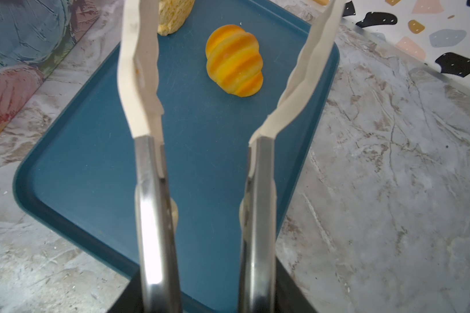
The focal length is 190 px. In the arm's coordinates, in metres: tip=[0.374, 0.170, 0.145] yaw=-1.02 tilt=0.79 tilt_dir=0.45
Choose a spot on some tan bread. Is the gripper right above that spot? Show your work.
Tan bread: at (177, 0)
Spot straight below the gripper: (197, 226)
Error right in the picture ≈ -0.030 m
Error up in the picture ≈ 0.231 m
Picture right, in the arm's axes = (cos(yaw), sin(yaw)) = (cos(-1.02), sin(-1.02)) = (0.523, -0.852)
Picture up, in the arm's axes = (-sin(yaw), cos(yaw)) = (0.852, 0.523)
Move = error right · picture right + error up · picture up = -0.030 · (0.523, -0.852) + 0.231 · (0.852, 0.523) = (0.181, 0.146) m
New position = tip + move = (0.374, 0.170) + (0.181, 0.146) = (0.555, 0.316) m
Distance to move = √(0.181² + 0.146²) = 0.233 m
Lined up (within 0.02 m)? 0.233 ≥ 0.02, so no
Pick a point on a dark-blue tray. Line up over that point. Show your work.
Dark-blue tray: at (95, 162)
Spot straight below the gripper: (197, 226)
Error right in the picture ≈ -0.113 m
Error up in the picture ≈ 0.064 m
Picture right, in the arm's axes = (cos(yaw), sin(yaw)) = (cos(-1.02), sin(-1.02)) = (0.523, -0.852)
Picture up, in the arm's axes = (-sin(yaw), cos(yaw)) = (0.852, 0.523)
Move = error right · picture right + error up · picture up = -0.113 · (0.523, -0.852) + 0.064 · (0.852, 0.523) = (-0.005, 0.130) m
New position = tip + move = (0.374, 0.170) + (-0.005, 0.130) = (0.369, 0.300) m
Distance to move = √((-0.005)² + 0.130²) = 0.130 m
Already lined up (within 0.02 m)? 0.130 ≥ 0.02, so no
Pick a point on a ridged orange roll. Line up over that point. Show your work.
Ridged orange roll: at (233, 60)
Spot straight below the gripper: (197, 226)
Error right in the picture ≈ 0.036 m
Error up in the picture ≈ 0.163 m
Picture right, in the arm's axes = (cos(yaw), sin(yaw)) = (cos(-1.02), sin(-1.02)) = (0.523, -0.852)
Picture up, in the arm's axes = (-sin(yaw), cos(yaw)) = (0.852, 0.523)
Move = error right · picture right + error up · picture up = 0.036 · (0.523, -0.852) + 0.163 · (0.852, 0.523) = (0.158, 0.055) m
New position = tip + move = (0.374, 0.170) + (0.158, 0.055) = (0.532, 0.225) m
Distance to move = √(0.158² + 0.055²) = 0.167 m
Already lined up (within 0.02 m)? 0.167 ≥ 0.02, so no
